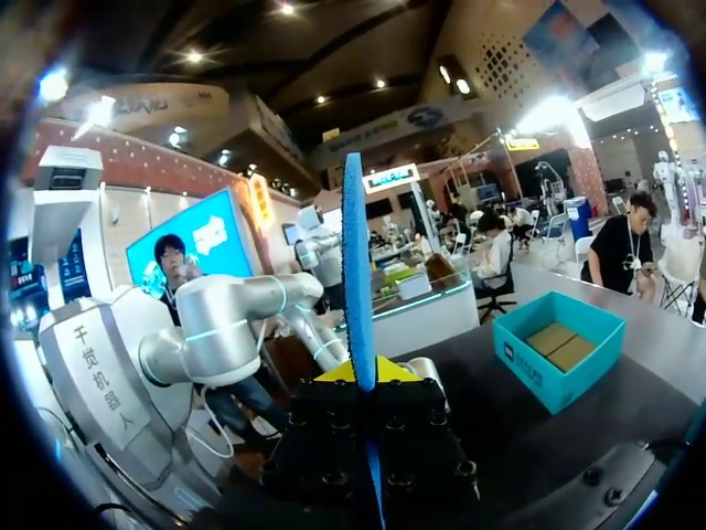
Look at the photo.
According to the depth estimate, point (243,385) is 1.06 m from the camera.
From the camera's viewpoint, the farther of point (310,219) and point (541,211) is point (541,211).
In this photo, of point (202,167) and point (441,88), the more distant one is point (441,88).
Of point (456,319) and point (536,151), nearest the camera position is point (456,319).
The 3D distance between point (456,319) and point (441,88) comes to 6.42 m.
